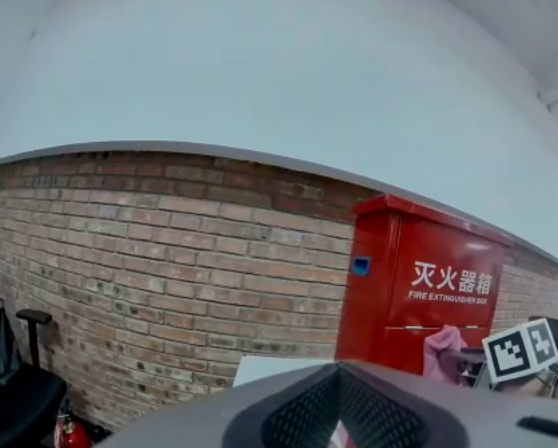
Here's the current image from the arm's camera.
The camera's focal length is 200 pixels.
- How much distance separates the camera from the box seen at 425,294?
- 274 mm
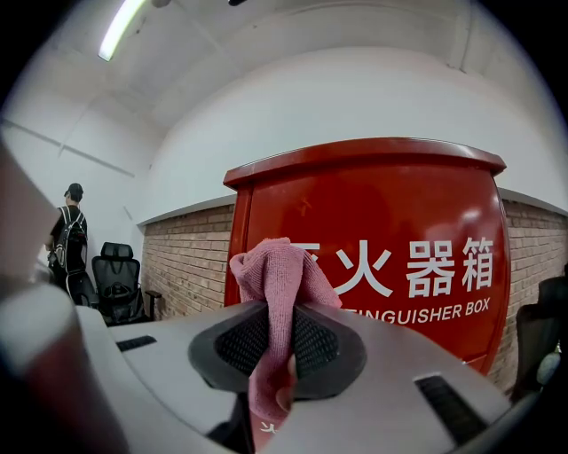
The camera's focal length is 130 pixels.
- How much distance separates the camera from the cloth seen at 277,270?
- 93 mm
